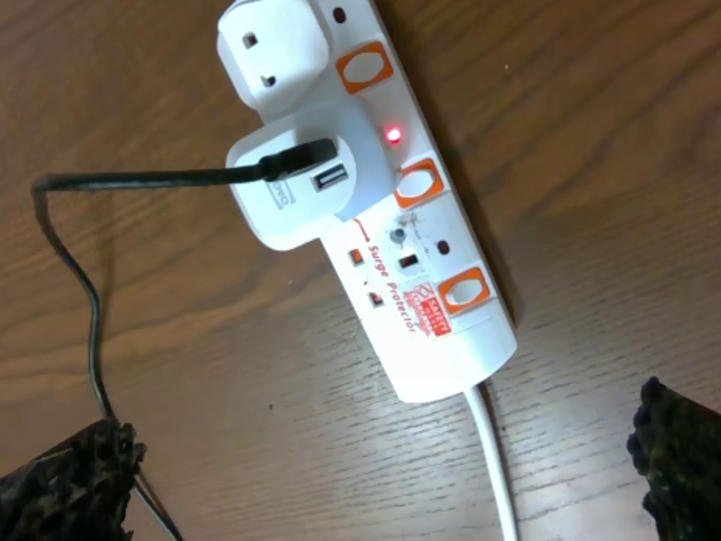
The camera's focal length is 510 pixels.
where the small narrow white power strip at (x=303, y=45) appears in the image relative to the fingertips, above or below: above
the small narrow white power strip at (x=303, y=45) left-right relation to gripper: left
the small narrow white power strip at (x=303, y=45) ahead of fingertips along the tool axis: 15.9 centimetres
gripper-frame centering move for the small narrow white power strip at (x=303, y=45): left 2.6 centimetres; up 6.5 centimetres
